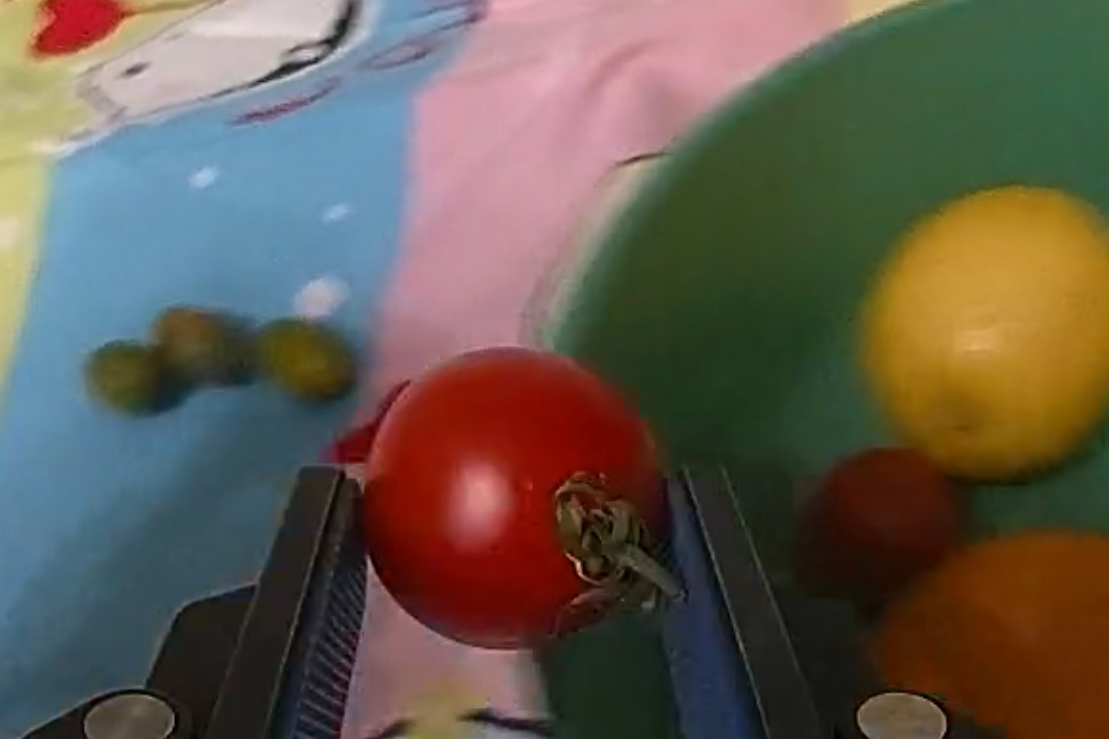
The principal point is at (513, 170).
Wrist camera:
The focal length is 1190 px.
**Question:** xyz of the lemon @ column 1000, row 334 relative to the camera, in cm, axes x forward, y right, z down.
**Answer:** (19.4, 8.7, 2.4)

